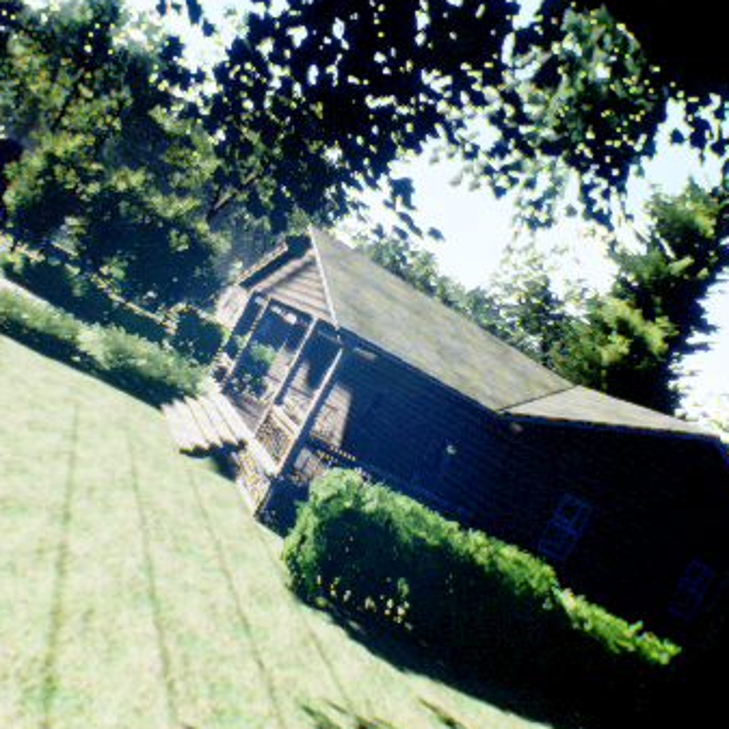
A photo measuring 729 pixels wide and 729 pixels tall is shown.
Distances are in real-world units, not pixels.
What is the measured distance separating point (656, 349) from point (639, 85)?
21735 mm

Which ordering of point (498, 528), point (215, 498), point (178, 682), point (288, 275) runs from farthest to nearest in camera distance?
1. point (288, 275)
2. point (498, 528)
3. point (215, 498)
4. point (178, 682)

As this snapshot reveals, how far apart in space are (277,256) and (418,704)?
14022mm

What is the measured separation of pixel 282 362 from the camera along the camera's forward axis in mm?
34053

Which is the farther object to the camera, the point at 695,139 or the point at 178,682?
the point at 695,139

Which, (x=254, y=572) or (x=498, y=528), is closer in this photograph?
(x=254, y=572)

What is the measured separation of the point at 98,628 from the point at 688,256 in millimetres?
31212

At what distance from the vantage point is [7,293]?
19.3 m

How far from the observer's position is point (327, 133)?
5123 mm

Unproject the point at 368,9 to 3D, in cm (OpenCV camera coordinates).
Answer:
(3, -244, 465)

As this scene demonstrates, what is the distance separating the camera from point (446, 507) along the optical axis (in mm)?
17923

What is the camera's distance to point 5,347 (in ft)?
58.3

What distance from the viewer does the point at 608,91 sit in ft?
37.2

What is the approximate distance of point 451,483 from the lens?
18.2m

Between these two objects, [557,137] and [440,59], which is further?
[557,137]

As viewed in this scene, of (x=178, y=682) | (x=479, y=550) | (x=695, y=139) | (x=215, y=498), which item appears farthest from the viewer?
(x=215, y=498)

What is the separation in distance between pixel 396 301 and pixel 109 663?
12.4 meters

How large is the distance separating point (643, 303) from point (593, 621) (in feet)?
76.3

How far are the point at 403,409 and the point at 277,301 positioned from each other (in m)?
5.44

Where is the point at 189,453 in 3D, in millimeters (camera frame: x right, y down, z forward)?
(-4323, 2140, 16963)

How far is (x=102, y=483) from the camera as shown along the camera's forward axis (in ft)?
39.9

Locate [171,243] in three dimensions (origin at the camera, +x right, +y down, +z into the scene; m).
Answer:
(-9.43, -5.98, 33.22)

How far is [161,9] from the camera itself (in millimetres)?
6121
